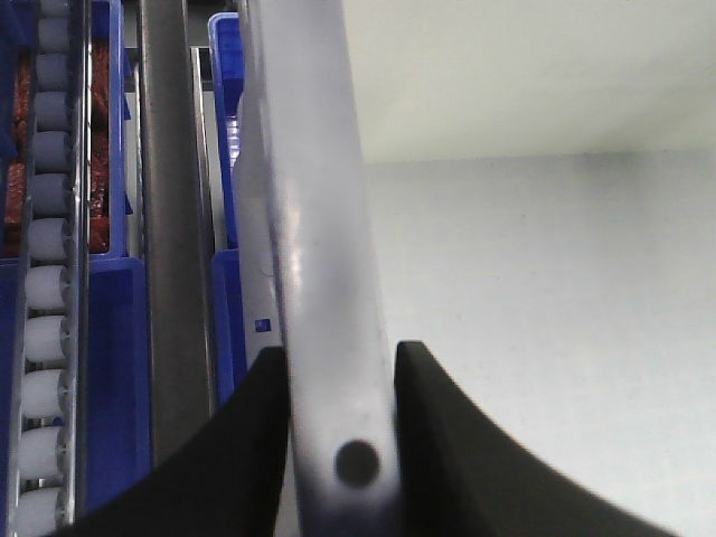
Question: Compared with the spot at pixel <192, 92>, is the spot at pixel <82, 440> closer to the camera? (Y/N)
Answer: Y

